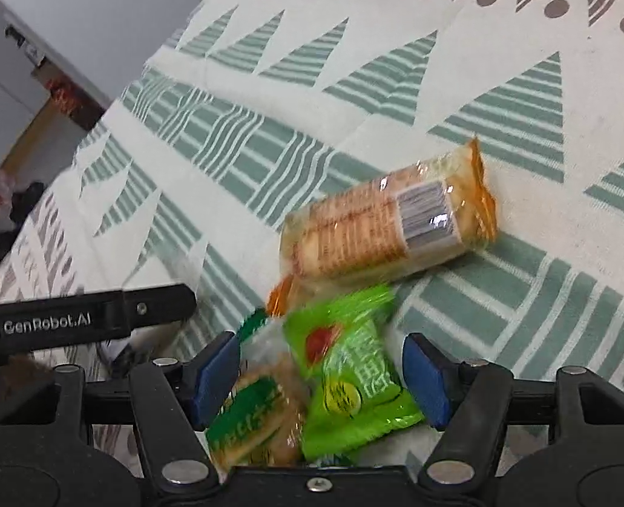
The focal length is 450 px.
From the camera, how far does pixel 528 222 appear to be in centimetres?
15.3

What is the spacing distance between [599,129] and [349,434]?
0.15 metres

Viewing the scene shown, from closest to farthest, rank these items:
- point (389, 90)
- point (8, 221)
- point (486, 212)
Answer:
1. point (486, 212)
2. point (389, 90)
3. point (8, 221)

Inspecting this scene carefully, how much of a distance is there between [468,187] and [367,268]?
4.7 cm

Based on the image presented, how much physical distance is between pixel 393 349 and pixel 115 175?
310 millimetres

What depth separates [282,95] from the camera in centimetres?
27.8

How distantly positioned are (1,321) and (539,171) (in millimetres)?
219

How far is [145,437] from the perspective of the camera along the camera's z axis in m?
0.07

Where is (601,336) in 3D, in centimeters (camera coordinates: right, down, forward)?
(9.2, 2.7, 12.1)

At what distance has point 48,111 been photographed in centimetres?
208.4

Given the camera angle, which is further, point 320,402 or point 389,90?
point 389,90

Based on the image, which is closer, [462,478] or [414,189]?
[462,478]

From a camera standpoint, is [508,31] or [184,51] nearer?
[508,31]

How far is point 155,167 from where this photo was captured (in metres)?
0.34

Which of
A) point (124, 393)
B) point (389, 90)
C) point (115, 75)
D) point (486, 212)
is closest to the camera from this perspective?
point (124, 393)

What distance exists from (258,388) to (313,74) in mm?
197

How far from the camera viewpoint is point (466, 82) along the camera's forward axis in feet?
0.67

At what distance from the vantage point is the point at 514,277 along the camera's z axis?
0.15m

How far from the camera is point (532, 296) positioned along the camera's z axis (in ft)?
0.46

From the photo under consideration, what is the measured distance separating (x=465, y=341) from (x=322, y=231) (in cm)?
6.9

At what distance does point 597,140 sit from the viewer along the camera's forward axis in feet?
0.49

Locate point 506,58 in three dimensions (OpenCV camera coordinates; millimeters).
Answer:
(97, -96, 195)

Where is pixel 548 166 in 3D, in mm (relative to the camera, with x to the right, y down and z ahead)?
(93, -34, 158)
